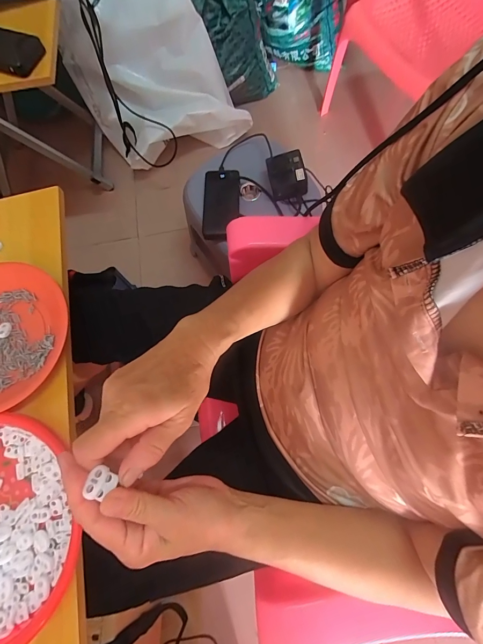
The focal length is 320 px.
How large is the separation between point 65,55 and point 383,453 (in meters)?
1.285

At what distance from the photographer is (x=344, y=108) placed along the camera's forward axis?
1093 mm

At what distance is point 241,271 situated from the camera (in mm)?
498

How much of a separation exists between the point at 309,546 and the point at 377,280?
0.789 ft

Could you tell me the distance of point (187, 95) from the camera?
37.59 inches

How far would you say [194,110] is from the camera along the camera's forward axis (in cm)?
91.9

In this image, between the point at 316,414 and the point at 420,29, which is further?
the point at 420,29

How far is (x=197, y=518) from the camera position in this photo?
0.821 ft

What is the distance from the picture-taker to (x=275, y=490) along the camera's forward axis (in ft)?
1.387

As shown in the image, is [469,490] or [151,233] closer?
[469,490]

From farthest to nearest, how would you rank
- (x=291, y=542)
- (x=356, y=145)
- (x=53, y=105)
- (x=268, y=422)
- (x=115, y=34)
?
(x=356, y=145) > (x=53, y=105) > (x=115, y=34) > (x=268, y=422) > (x=291, y=542)

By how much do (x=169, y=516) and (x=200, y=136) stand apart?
1.072 meters

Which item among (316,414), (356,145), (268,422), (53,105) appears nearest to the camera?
(316,414)

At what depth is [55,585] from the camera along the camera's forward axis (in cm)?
33.1

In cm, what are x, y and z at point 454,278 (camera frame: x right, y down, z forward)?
(13.8, -2.8, 21.0)

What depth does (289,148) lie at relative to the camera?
45.02 inches

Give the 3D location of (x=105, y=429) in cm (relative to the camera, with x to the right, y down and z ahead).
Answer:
(-9.6, 7.6, 22.8)

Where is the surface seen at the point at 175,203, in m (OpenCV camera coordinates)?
(-0.214, -0.384, 1.046)

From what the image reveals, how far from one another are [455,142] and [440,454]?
0.702 feet

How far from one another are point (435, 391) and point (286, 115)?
1161mm

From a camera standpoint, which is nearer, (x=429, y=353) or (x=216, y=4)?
(x=429, y=353)

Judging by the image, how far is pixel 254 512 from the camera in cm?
28.7

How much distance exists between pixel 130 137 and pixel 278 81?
530mm
